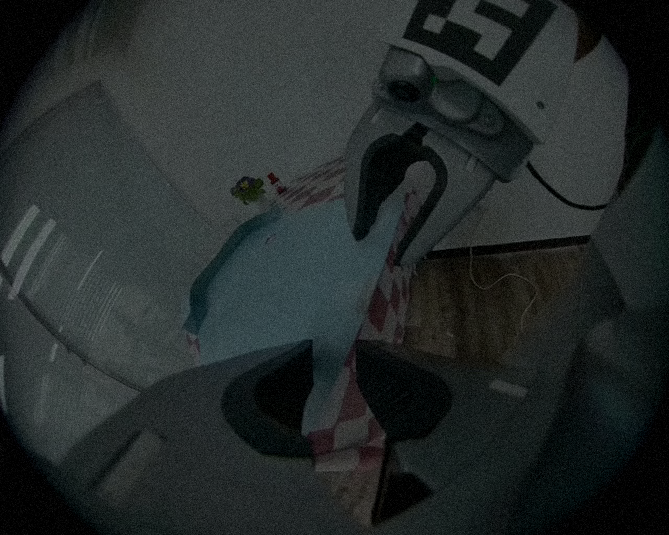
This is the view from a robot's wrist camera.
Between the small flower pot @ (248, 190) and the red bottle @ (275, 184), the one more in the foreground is the small flower pot.
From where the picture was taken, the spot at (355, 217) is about 130 millimetres away.
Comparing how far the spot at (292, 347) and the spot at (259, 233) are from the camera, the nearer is the spot at (292, 347).
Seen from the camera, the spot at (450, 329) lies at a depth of 629 millimetres.
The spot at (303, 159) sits 639 millimetres from the camera.
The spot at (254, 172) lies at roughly 742 millimetres from the camera.
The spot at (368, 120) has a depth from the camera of 87 millimetres.
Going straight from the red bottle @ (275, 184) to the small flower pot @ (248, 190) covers 209 millimetres.
